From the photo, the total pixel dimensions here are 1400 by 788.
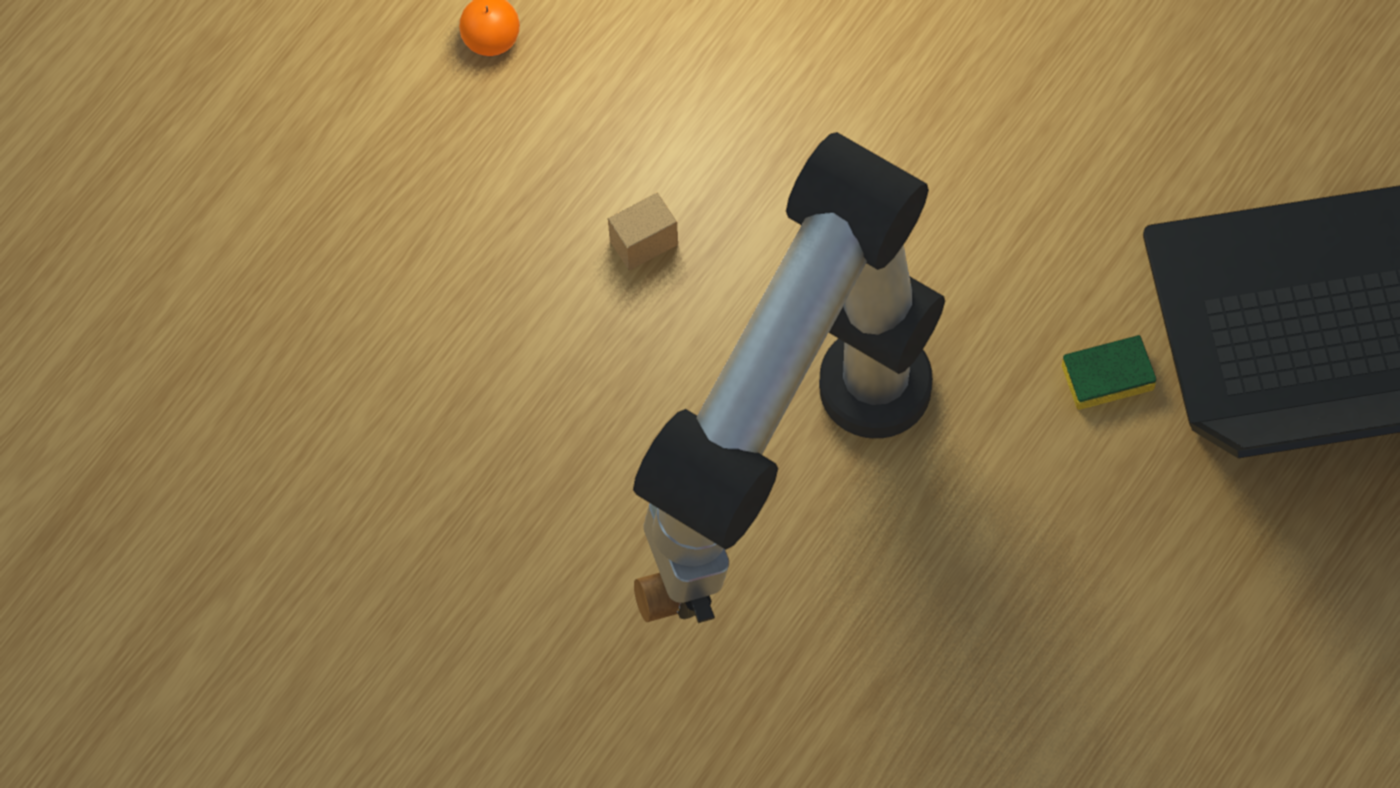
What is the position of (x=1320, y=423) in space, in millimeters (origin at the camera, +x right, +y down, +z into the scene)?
(620, 29, 3472)

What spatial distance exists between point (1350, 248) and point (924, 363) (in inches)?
18.81

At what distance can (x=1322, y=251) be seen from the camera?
368.2cm

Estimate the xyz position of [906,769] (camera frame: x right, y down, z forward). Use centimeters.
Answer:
(20.6, 37.4, 346.5)

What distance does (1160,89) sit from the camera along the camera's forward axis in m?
3.78

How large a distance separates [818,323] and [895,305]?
0.27 metres

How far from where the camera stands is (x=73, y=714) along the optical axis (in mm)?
3505

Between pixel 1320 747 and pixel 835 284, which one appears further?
pixel 1320 747

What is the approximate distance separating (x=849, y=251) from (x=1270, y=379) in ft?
2.27

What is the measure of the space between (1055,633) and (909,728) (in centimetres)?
18.1

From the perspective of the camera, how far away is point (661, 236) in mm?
3673

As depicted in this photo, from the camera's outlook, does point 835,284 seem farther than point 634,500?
No

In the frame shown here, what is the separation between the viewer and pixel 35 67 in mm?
3819

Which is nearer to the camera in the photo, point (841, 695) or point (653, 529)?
point (653, 529)

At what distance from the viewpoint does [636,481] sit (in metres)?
3.10

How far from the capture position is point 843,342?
3.62 metres

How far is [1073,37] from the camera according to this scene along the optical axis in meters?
3.81
